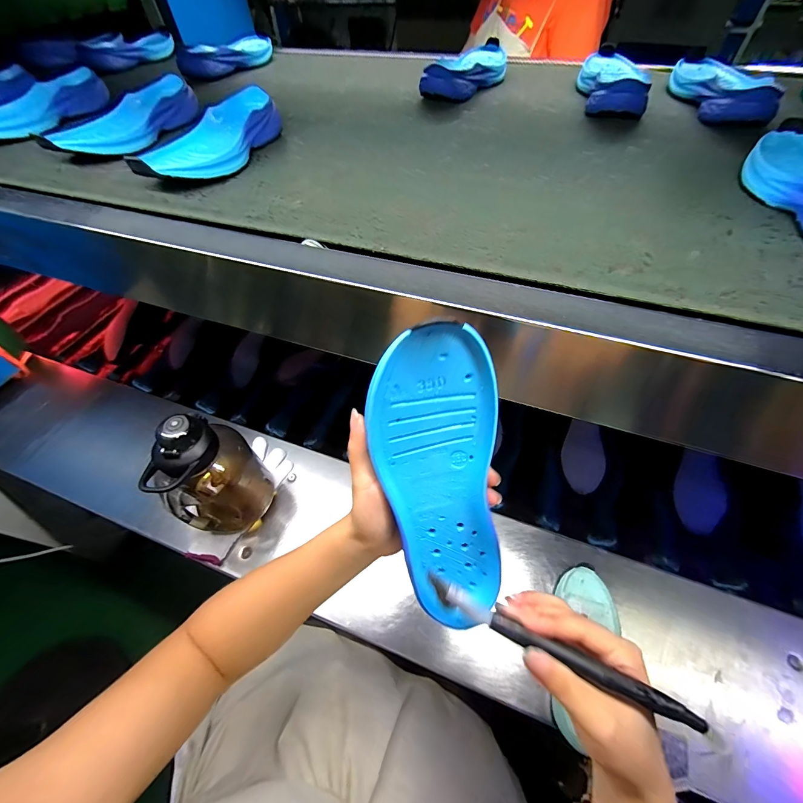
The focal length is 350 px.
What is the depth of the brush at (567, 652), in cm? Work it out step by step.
Edges: (432, 586), (707, 731)
Actual size across the view ~ 21.1 cm
Size in pixels = sqrt((707 - 432)**2 + (731 - 586)**2) = 311 px
Depth = focal length * actual size / size in pixels = 350 * 21.1 / 311 = 23.7 cm
